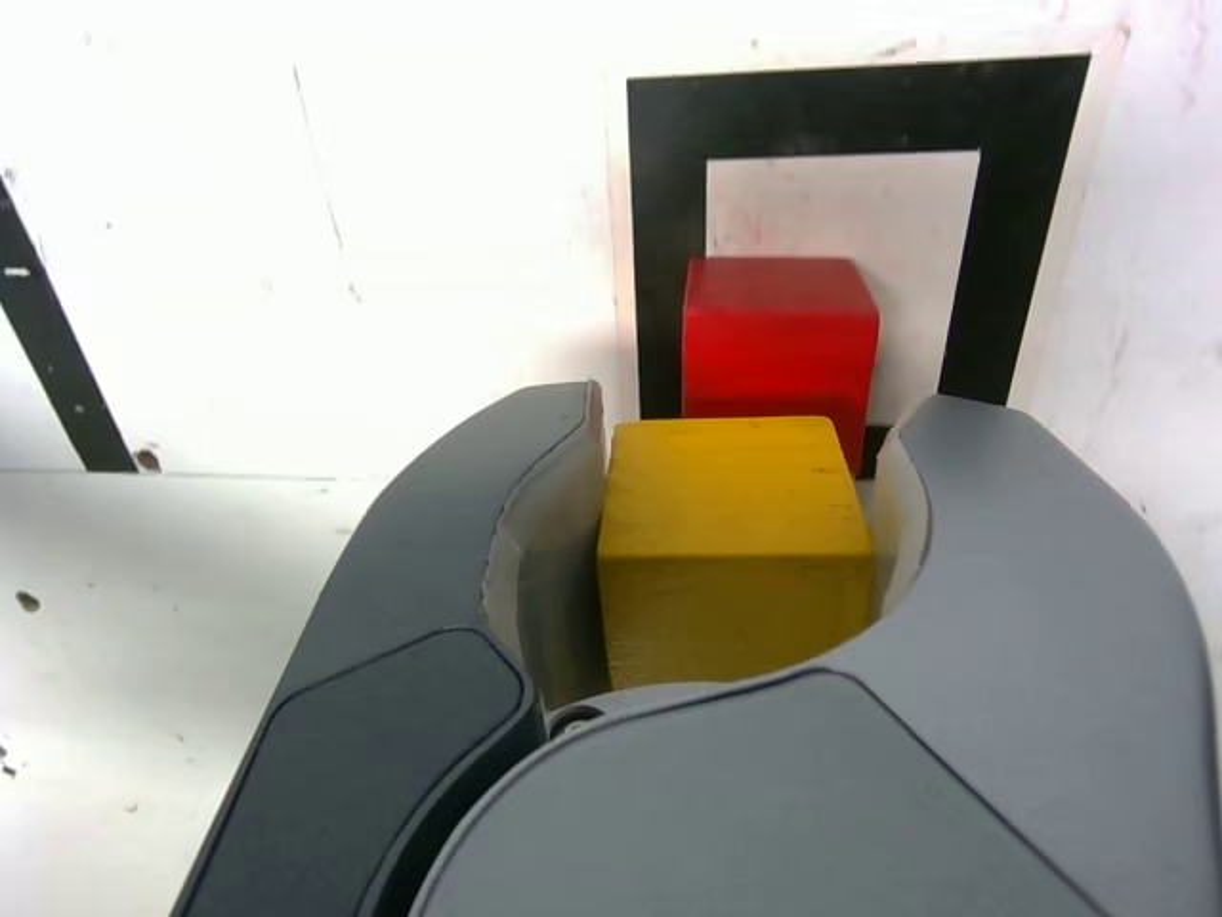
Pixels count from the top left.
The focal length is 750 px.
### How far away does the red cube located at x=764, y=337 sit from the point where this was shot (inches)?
6.0 inches

